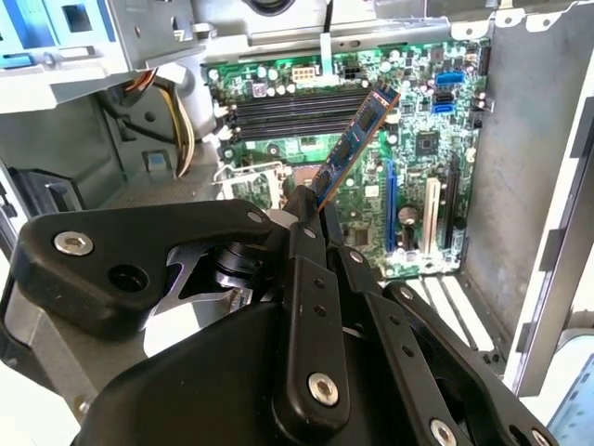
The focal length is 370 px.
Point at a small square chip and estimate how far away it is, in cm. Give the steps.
Pixel: (428, 139)
Edges: (427, 132), (427, 155)
Size in pixels = 155 - 132 = 23 px
True size ≈ 2.2 cm
Distance from the camera = focal length * true size / size in pixels = 370 * 2.2 / 23 = 35.4 cm
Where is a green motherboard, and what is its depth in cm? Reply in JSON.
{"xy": [283, 111], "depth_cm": 33.1}
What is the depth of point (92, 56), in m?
0.18
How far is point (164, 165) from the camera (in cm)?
37.3
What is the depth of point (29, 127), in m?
0.23
